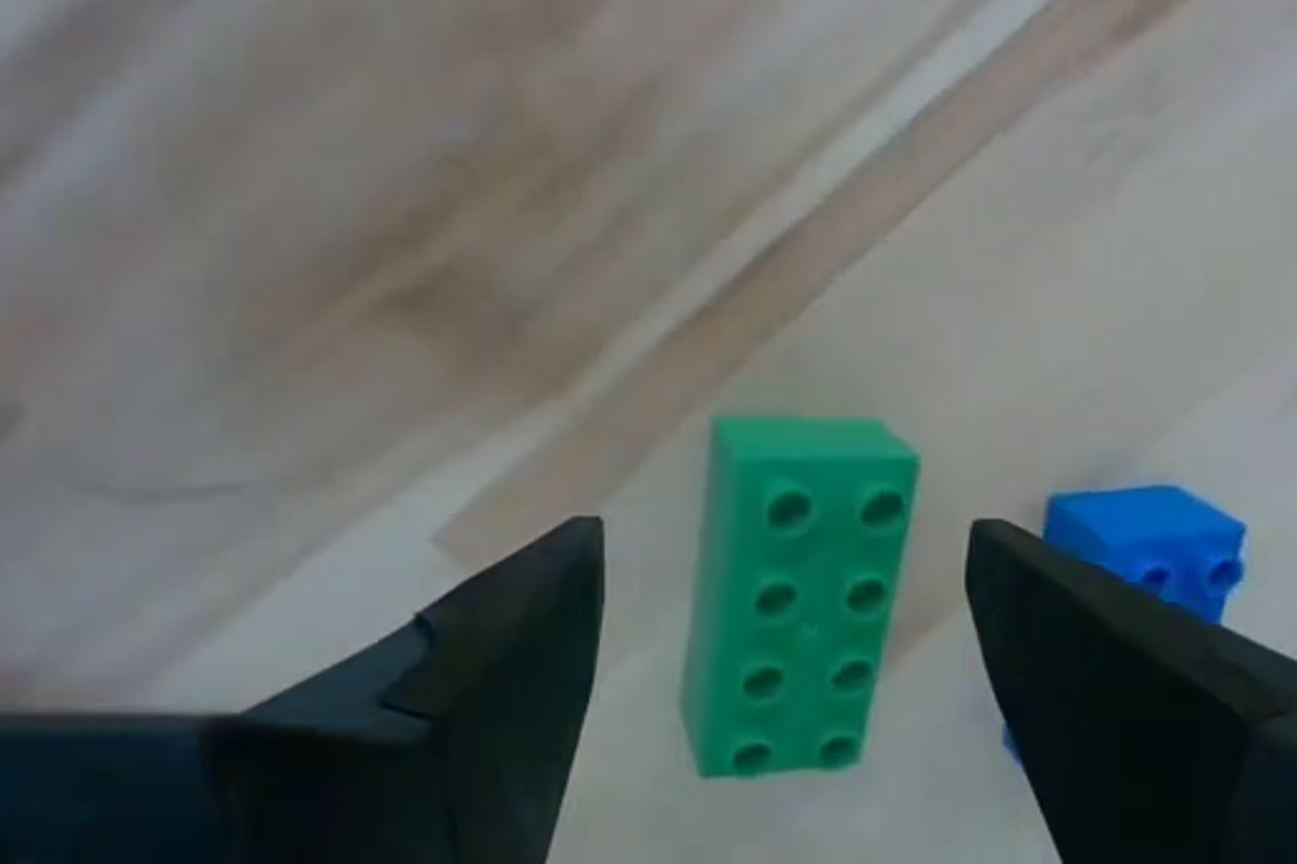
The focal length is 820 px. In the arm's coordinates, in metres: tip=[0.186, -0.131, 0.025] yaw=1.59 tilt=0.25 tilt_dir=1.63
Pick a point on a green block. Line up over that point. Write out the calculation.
Green block: at (812, 477)
Where the gripper would land: (762, 504)
Offset right in the picture ≈ 0.008 m
Offset up in the picture ≈ 0.003 m
Picture right, in the arm's axes = (cos(yaw), sin(yaw)) = (cos(1.59), sin(1.59)) = (-0.019, 1.000)
Picture up, in the arm's axes = (-sin(yaw), cos(yaw)) = (-1.000, -0.019)
Move = offset right * picture right + offset up * picture up = 0.008 * (-0.019, 1.000) + 0.003 * (-1.000, -0.019) = (-0.003, 0.008) m
Target = tip + move = (0.186, -0.131) + (-0.003, 0.008) = (0.183, -0.123) m
Distance to move = sqrt((-0.003)^2 + 0.008^2) = 0.009 m
Already lined up (within 0.02 m)? 0.009 < 0.02, so yes
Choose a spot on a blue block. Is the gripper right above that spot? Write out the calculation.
Blue block: at (1142, 532)
Where the gripper would land: (762, 504)
Offset right in the picture ≈ 0.077 m
Offset up in the picture ≈ -0.018 m
Picture right, in the arm's axes = (cos(yaw), sin(yaw)) = (cos(1.59), sin(1.59)) = (-0.019, 1.000)
Picture up, in the arm's axes = (-sin(yaw), cos(yaw)) = (-1.000, -0.019)
Move = offset right * picture right + offset up * picture up = 0.077 * (-0.019, 1.000) + (-0.018) * (-1.000, -0.019) = (0.017, 0.077) m
Target = tip + move = (0.186, -0.131) + (0.017, 0.077) = (0.203, -0.054) m
Distance to move = sqrt(0.017^2 + 0.077^2) = 0.079 m
Lined up (within 0.02 m)? 0.079 >= 0.02, so no
